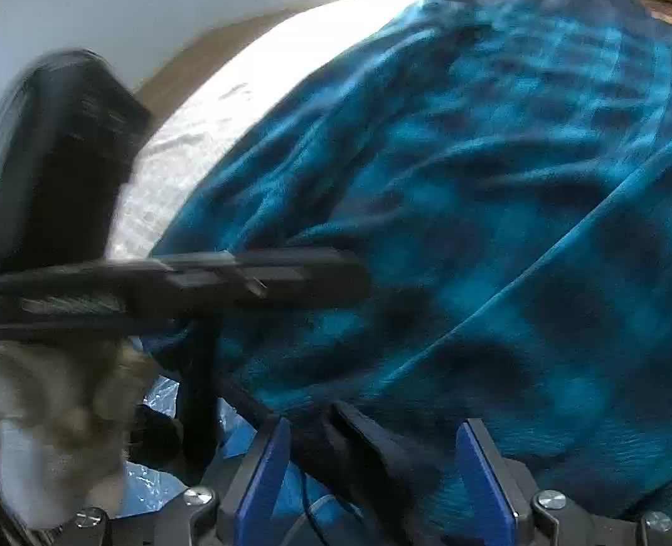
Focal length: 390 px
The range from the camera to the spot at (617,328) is 0.138 meters.
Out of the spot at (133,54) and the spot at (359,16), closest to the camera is the spot at (359,16).
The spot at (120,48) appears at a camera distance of 2.012 meters.
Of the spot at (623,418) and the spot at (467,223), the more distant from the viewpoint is the spot at (467,223).
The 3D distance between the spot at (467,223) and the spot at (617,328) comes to 0.095 meters.
